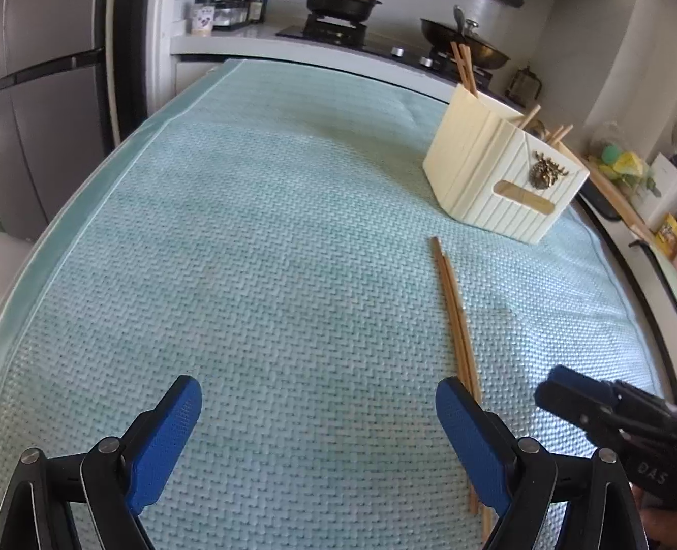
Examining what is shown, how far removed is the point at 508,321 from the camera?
0.779ft

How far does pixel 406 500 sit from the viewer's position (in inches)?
5.26

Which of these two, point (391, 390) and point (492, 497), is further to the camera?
point (391, 390)

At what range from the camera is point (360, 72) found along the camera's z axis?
0.634 meters

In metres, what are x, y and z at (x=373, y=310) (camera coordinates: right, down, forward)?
(0.024, 0.024, 0.213)

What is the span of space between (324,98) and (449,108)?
25.1cm

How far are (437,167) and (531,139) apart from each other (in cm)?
12.4

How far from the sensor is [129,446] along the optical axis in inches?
2.38

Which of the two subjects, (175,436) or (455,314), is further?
(455,314)

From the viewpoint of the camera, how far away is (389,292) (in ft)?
0.748

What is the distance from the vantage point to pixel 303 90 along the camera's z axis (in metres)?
0.495

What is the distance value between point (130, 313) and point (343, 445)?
148mm

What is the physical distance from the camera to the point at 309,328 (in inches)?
7.57

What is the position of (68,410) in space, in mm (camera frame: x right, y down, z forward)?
(-145, 72, 111)

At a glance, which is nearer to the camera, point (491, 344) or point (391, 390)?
point (391, 390)

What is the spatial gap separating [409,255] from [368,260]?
0.040m

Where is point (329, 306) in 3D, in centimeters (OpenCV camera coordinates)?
(-0.6, 2.1, 20.7)

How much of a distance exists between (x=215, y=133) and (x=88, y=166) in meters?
0.735

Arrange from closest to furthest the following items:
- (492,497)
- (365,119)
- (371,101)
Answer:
(492,497)
(365,119)
(371,101)

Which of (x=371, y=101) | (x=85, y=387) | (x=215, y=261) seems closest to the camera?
(x=85, y=387)

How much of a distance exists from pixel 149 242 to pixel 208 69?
658 mm

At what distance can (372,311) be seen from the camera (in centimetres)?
21.3

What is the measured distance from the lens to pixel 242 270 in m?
0.207
